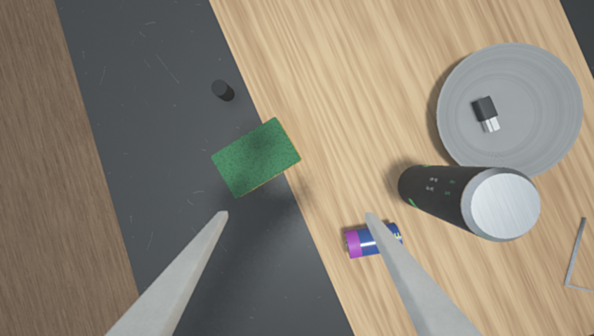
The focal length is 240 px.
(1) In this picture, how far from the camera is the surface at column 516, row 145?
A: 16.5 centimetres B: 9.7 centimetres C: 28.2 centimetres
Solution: C: 28.2 centimetres
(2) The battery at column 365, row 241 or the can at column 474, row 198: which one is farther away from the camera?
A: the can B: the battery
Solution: B: the battery
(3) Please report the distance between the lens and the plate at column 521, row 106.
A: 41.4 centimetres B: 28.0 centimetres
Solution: B: 28.0 centimetres
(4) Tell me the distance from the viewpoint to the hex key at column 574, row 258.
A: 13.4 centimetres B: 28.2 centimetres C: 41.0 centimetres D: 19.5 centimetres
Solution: B: 28.2 centimetres
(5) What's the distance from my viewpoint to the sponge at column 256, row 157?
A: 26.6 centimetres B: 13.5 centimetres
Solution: A: 26.6 centimetres
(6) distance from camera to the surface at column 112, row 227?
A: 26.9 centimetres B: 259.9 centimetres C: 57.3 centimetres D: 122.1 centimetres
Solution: D: 122.1 centimetres
